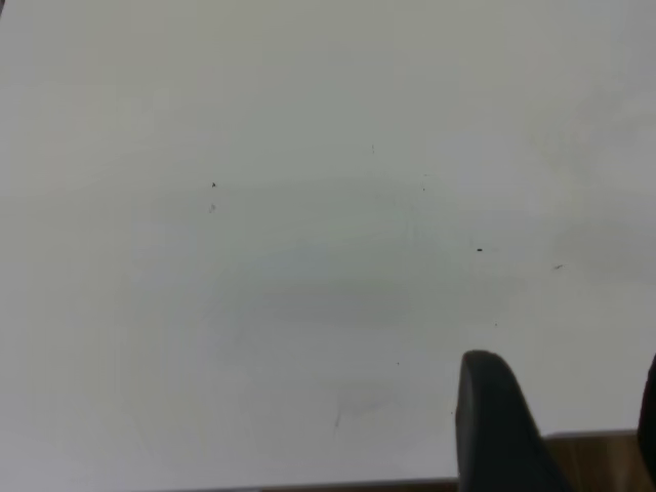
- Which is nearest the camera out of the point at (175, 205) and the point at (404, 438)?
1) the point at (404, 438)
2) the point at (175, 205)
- 1
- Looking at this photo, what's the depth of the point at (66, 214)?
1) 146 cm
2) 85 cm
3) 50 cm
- 3
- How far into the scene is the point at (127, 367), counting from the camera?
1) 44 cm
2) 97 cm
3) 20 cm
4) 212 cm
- 1
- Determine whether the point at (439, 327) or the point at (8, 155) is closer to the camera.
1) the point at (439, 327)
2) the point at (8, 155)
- 1
